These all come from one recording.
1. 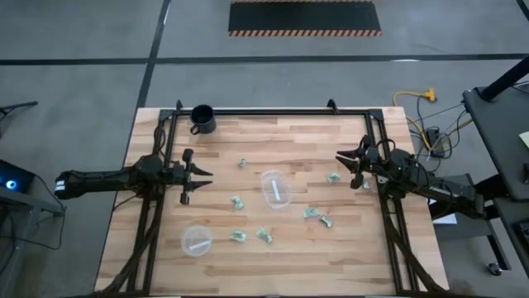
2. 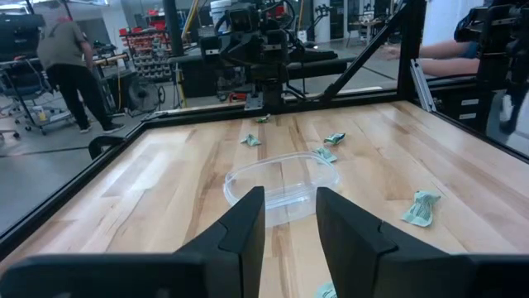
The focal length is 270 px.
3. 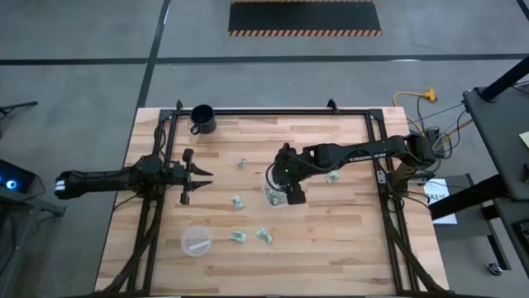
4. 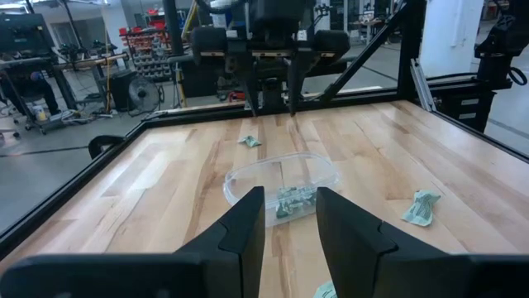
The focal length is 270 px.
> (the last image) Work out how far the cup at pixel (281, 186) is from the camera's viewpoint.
41.2 centimeters
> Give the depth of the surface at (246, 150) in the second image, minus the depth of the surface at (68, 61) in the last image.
-271.6 centimeters
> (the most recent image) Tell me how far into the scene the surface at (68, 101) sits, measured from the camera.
335.0 centimeters
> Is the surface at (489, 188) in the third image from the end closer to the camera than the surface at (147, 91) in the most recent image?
Yes
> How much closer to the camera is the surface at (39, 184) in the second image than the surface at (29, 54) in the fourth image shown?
101.7 centimeters
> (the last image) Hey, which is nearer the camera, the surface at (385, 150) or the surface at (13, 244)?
The surface at (13, 244)
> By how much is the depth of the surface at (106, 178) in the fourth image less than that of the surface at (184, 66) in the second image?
56.6 centimeters
